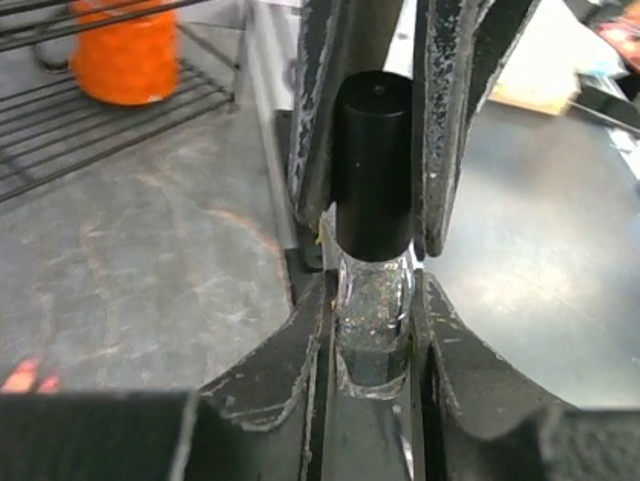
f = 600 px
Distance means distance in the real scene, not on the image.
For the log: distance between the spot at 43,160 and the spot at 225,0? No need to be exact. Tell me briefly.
Approximately 315mm.
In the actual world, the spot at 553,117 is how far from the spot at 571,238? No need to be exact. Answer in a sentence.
My estimate is 223mm.
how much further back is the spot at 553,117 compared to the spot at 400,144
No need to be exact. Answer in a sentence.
The spot at 553,117 is 688mm farther back.
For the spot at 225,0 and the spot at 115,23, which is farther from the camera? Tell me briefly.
Looks like the spot at 225,0.
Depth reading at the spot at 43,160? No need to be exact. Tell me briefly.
Approximately 521mm.
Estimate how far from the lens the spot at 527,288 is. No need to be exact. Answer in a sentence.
Its depth is about 584mm.
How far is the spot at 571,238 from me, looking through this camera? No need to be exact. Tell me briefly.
649mm from the camera.
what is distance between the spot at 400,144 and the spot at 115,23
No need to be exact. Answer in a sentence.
That's roughly 418mm.
